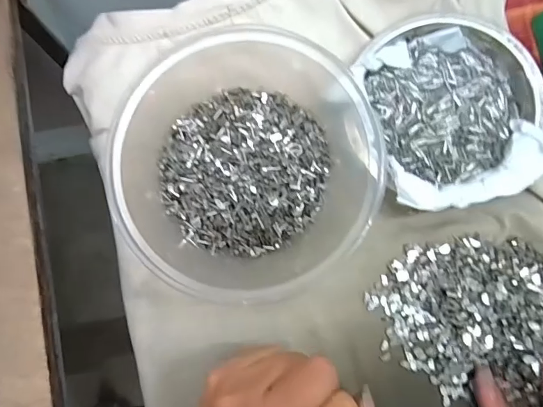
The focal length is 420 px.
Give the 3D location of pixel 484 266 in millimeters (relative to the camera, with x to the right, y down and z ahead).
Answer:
(135, 39, 281)

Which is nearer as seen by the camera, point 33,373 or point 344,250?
point 344,250

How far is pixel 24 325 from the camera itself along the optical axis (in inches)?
9.41

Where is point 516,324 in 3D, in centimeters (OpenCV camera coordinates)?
(15.0, 7.4, 27.5)

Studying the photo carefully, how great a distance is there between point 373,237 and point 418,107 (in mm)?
94

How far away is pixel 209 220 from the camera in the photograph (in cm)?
25.5

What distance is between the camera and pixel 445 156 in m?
0.29

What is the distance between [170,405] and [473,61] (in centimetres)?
30.5

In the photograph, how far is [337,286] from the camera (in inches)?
10.95

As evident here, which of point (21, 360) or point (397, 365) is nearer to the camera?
point (21, 360)

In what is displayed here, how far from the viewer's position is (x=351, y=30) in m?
0.30

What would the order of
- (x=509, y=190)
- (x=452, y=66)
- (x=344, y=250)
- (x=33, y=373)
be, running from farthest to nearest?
(x=452, y=66)
(x=509, y=190)
(x=33, y=373)
(x=344, y=250)

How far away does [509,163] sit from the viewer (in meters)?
0.27

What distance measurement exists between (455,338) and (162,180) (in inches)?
8.28

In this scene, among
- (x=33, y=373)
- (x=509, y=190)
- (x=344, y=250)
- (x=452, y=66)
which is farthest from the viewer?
(x=452, y=66)

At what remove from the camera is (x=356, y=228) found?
0.705ft

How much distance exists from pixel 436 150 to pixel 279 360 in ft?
0.57

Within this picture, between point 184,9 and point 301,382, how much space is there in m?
0.25

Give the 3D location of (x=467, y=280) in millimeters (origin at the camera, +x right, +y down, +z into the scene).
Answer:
(123, 48, 277)

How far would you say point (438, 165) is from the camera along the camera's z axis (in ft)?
0.95

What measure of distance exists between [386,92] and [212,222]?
0.482 ft

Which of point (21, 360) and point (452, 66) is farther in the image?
point (452, 66)

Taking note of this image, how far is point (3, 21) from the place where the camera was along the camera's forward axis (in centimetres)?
24.9
